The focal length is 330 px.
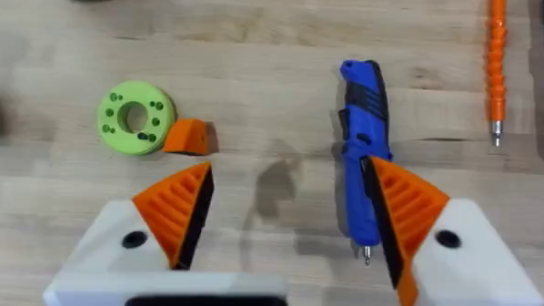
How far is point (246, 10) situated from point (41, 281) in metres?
0.419

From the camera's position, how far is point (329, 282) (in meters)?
0.388

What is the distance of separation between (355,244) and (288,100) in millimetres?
189

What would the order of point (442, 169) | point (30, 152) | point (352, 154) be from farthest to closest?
point (30, 152) > point (442, 169) > point (352, 154)

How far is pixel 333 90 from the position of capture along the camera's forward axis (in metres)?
0.402

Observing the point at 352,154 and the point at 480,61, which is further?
the point at 480,61

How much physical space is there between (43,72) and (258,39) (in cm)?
27.8

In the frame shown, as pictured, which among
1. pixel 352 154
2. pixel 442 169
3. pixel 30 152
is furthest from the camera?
pixel 30 152

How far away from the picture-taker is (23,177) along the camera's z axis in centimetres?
42.4

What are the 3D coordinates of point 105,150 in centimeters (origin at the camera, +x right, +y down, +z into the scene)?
(-20.5, -0.3, 41.8)

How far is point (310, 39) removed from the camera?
408 mm

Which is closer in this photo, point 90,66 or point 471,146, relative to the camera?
point 471,146

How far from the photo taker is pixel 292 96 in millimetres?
405

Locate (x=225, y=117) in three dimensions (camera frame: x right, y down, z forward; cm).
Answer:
(-5.7, -4.3, 40.9)

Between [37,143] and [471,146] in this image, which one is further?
[37,143]

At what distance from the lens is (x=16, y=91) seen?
0.432 metres

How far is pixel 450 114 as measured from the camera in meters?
0.390

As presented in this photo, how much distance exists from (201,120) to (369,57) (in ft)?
0.720

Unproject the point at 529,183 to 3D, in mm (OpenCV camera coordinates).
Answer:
(300, 36, 378)

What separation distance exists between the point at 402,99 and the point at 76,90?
404 millimetres

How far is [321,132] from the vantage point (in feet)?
1.310

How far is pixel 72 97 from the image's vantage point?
0.426m

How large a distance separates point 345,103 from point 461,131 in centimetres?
14.6
